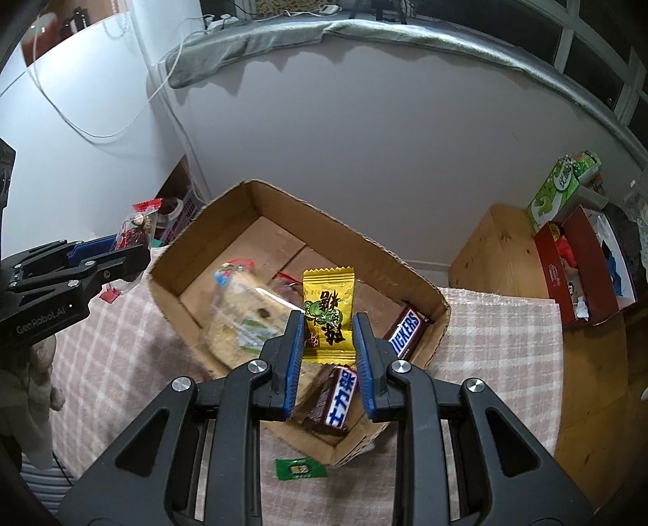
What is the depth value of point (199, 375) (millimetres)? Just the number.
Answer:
220
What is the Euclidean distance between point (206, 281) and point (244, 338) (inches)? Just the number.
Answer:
4.6
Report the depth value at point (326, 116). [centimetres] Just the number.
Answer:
51.5
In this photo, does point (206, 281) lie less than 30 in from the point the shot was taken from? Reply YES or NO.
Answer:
YES
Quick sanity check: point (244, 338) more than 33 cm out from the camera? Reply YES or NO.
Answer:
NO
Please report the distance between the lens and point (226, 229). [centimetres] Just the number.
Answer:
28.4
